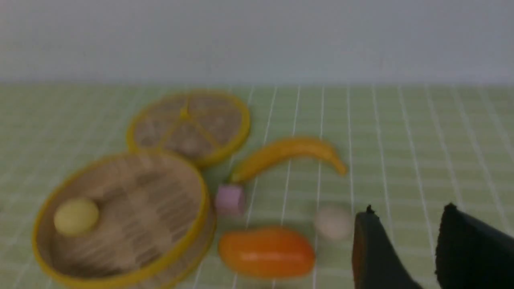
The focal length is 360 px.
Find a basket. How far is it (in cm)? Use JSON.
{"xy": [145, 246], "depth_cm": 45.3}
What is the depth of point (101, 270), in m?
0.44
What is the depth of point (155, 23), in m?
0.68
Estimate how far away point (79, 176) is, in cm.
51.2
